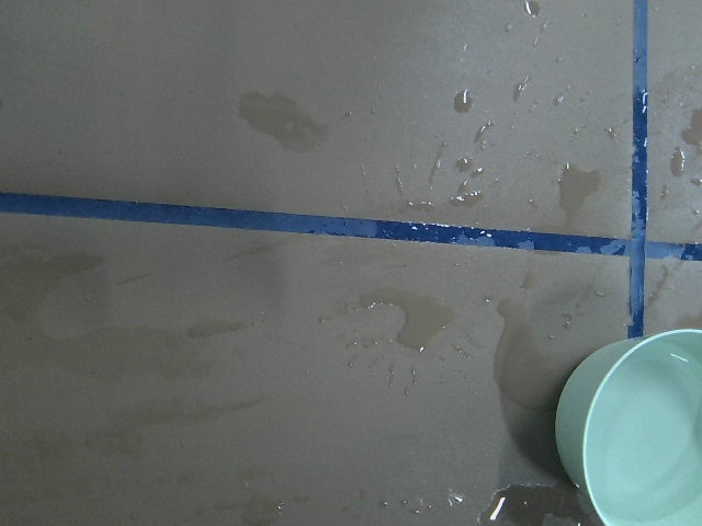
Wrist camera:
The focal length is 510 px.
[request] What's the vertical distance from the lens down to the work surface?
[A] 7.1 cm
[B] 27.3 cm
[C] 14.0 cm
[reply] B
